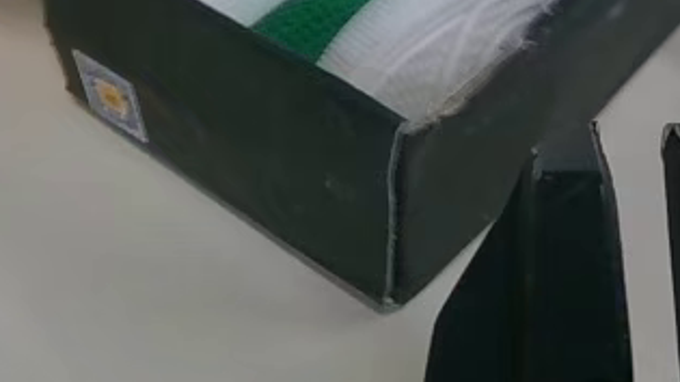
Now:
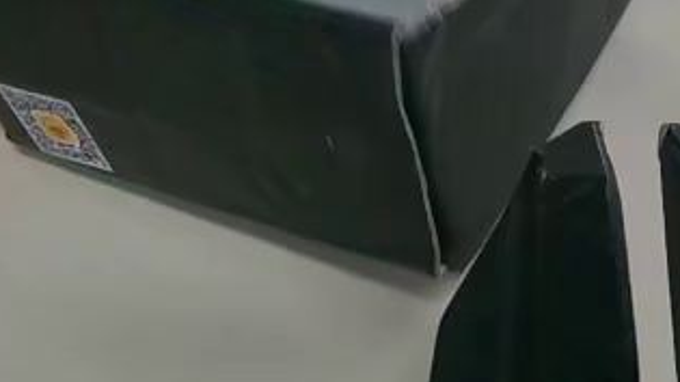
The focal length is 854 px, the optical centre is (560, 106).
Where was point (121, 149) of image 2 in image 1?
[160, 130]
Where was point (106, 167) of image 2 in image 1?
[143, 138]
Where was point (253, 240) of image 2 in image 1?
[246, 233]
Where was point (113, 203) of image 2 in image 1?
[139, 172]
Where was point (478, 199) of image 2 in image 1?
[435, 248]
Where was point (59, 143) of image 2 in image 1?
[109, 108]
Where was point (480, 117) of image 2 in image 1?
[452, 185]
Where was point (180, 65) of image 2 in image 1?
[227, 85]
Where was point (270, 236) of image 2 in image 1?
[261, 233]
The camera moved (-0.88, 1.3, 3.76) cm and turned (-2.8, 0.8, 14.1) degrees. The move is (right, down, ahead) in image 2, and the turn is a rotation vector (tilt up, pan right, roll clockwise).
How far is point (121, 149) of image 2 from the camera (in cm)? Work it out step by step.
Same point in image 1: (160, 130)
Lens distortion: small
Without the rotation = (160, 130) rotated by (2.8, -0.8, -14.1) degrees = (160, 187)
Shift in x = 160 - 121 = 39 px
Pixels from centre = 160 - 560 = -400 px
Depth = (focal length × move right - pixels from centre × move ahead) / shift = (854 × (-0.88) - (-400) × 3.76) / 39 = (-751.52 - (-1504)) / 39 = 752.48 / 39 = 19.3 cm
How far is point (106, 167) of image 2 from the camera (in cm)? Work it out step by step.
Same point in image 1: (143, 138)
Lens distortion: small
Without the rotation = (143, 138) rotated by (2.8, -0.8, -14.1) degrees = (145, 199)
Shift in x = 145 - 106 = 39 px
Pixels from centre = 145 - 560 = -415 px
Depth = (focal length × move right - pixels from centre × move ahead) / shift = (854 × (-0.88) - (-415) × 3.76) / 39 = (-751.52 - (-1560.4)) / 39 = 808.88 / 39 = 20.7 cm
